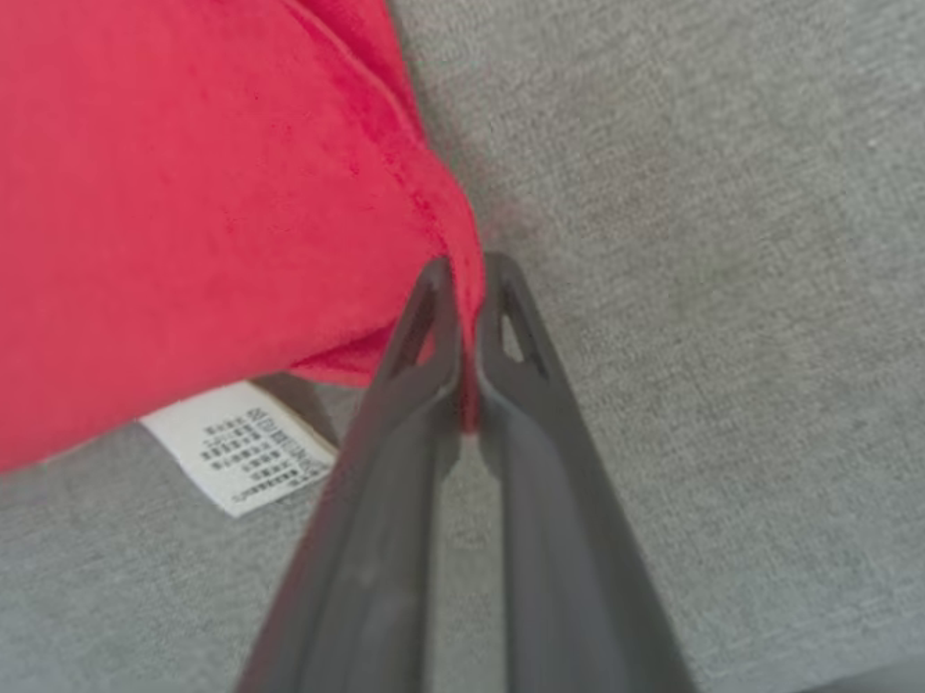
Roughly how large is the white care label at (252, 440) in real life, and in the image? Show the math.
Actual size ≈ 2.9 cm
Edge pixels: (181, 471), (322, 411)
Size in the image = √((322 - 181)² + (471 - 411)²) = 153 px
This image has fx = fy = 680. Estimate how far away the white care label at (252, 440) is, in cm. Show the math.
Depth = focal length × actual size / size in the image = 680 × 2.9 / 153 = 12.9 cm
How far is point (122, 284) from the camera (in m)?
0.133
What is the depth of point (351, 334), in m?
0.124
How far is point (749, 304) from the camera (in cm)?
11.3
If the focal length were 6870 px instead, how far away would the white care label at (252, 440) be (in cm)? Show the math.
Depth = focal length × actual size / size in the image = 6870 × 2.9 / 153 = 130.2 cm
